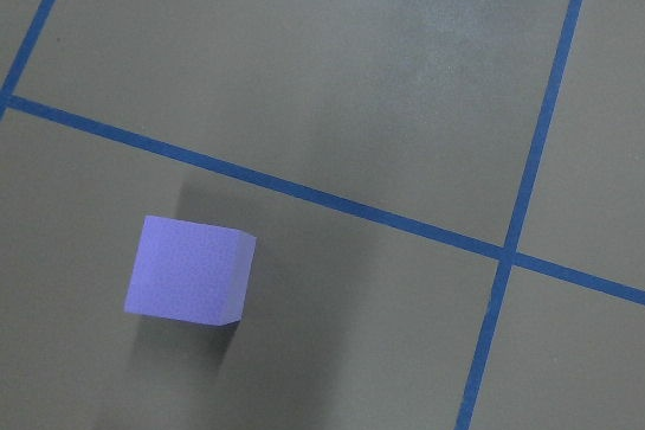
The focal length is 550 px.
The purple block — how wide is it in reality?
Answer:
0.073 meters
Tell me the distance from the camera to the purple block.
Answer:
0.344 meters
